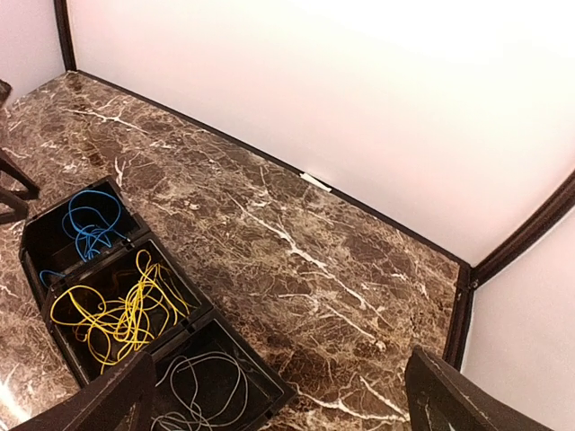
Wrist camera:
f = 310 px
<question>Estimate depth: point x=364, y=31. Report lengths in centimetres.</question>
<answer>36.7</answer>
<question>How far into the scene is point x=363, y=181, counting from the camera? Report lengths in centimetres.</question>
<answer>53.7</answer>
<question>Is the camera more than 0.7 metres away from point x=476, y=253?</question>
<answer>No</answer>
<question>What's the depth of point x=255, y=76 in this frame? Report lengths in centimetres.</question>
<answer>50.0</answer>
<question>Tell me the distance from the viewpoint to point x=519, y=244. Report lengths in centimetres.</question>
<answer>41.3</answer>
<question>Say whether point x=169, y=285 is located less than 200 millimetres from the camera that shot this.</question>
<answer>No</answer>
